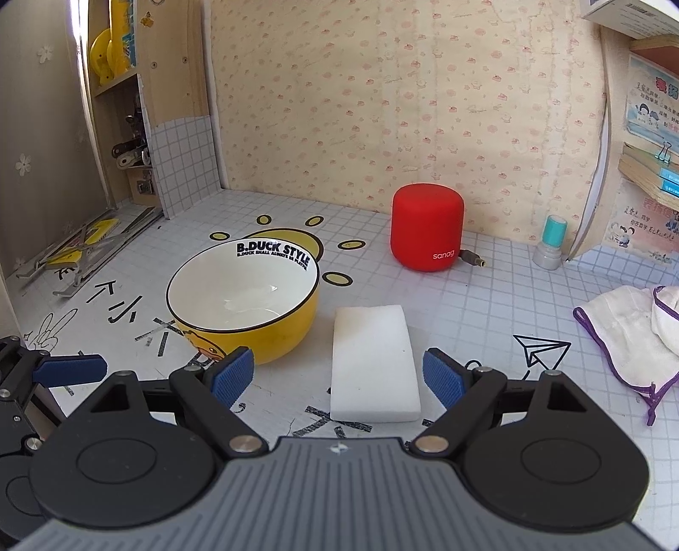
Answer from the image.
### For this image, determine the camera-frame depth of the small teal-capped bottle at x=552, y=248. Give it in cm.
32.4

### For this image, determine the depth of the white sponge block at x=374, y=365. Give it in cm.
21.7

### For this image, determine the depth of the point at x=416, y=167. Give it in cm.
39.9

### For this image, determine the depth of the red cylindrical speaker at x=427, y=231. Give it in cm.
30.4

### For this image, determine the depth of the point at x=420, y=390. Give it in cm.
21.8

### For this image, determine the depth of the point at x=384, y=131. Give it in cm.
38.8

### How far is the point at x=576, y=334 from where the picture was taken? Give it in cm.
24.5

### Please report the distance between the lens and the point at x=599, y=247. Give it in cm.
31.0

